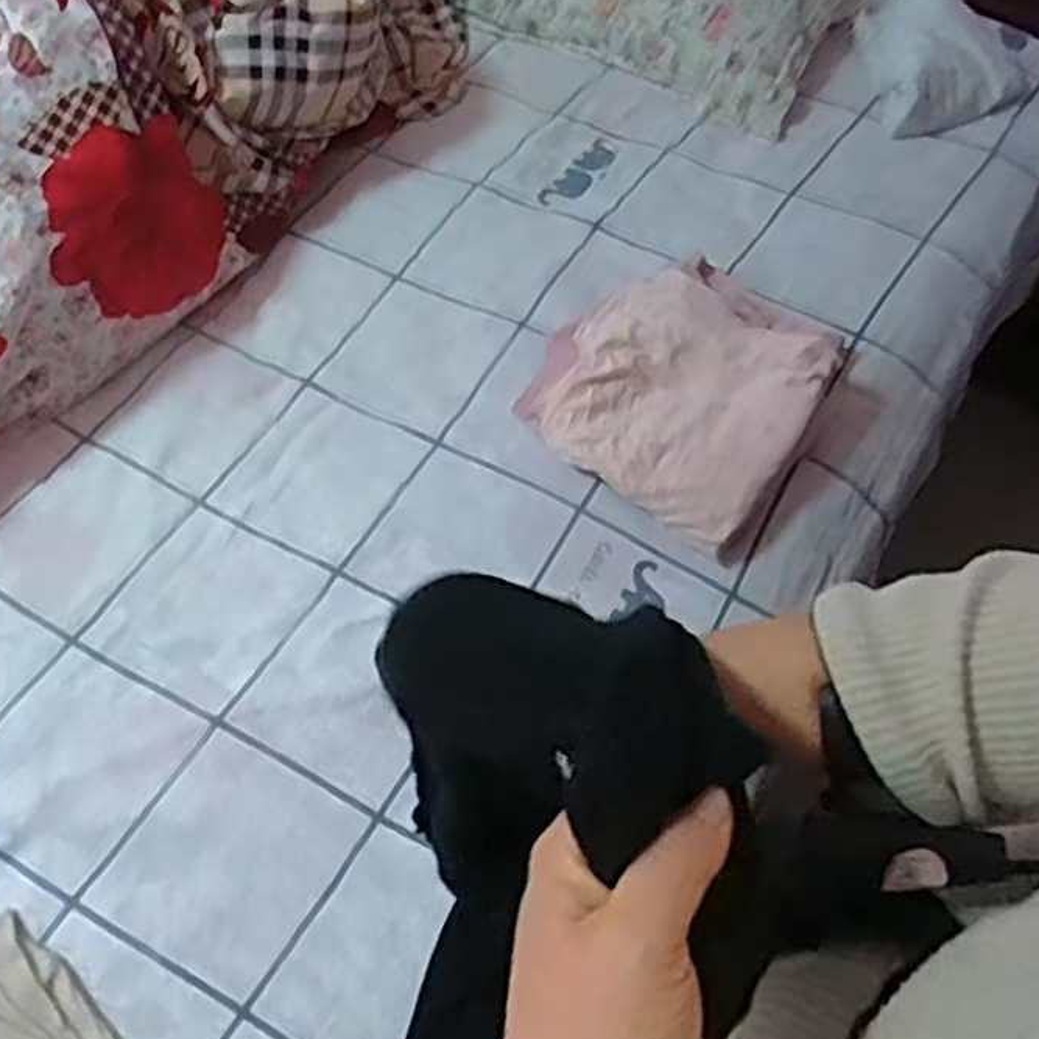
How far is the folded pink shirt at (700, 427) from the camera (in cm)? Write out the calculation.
Opposite edges: (551, 338), (785, 480)
Physical size ≈ 25.5 cm
Size in pixels = √((785 - 551)² + (480 - 338)²) = 274 px
Focal length ≈ 970 px
Distance from the camera = focal length × physical size / size in pixels = 970 × 25.5 / 274 = 90.3 cm
